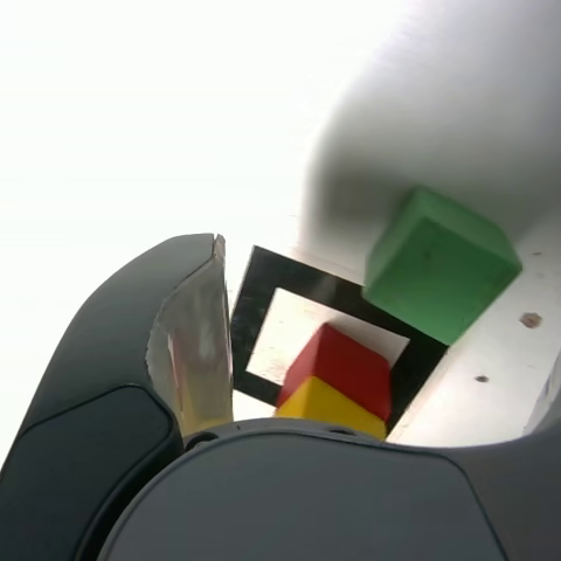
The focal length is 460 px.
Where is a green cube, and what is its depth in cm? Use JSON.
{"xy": [442, 262], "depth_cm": 16.3}
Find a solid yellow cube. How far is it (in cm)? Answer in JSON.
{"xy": [318, 402], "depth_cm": 19.5}
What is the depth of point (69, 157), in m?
0.239
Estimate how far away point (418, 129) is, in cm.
18.1
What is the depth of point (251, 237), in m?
0.227
